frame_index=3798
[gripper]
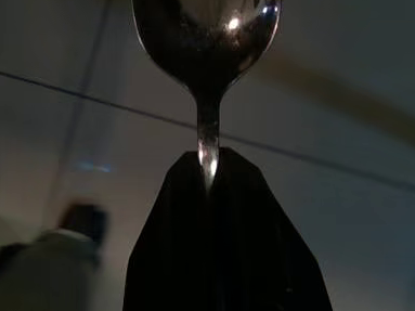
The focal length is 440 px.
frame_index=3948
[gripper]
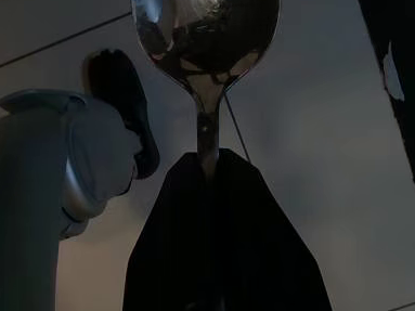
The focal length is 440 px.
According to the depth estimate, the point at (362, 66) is 62.9 cm from the camera.
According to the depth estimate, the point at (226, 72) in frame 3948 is 11.0 cm from the camera.
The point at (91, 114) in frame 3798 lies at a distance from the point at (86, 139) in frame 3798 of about 3.7 cm.
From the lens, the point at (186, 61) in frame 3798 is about 10.8 cm away.
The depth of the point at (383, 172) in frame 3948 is 66.6 cm.
